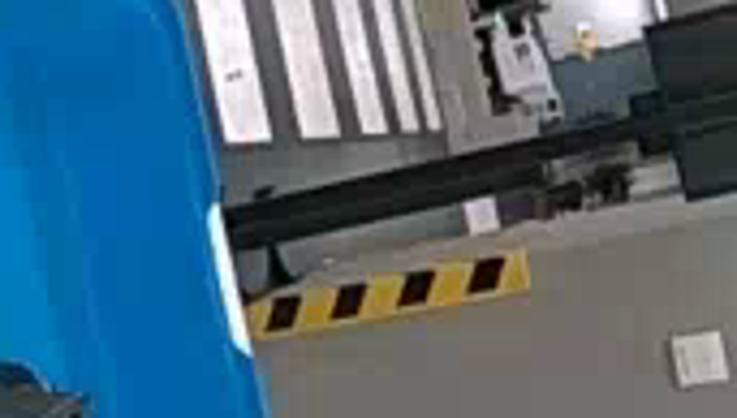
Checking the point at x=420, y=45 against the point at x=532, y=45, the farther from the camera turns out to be the point at x=532, y=45.
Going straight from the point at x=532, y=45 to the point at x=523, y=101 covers 1.9 ft.
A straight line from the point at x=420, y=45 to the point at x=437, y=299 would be 14.1 ft long.
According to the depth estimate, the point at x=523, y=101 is 30.5 ft from the camera.
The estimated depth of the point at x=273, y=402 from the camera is 8.6 ft.
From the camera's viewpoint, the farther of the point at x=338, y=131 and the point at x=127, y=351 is the point at x=338, y=131.
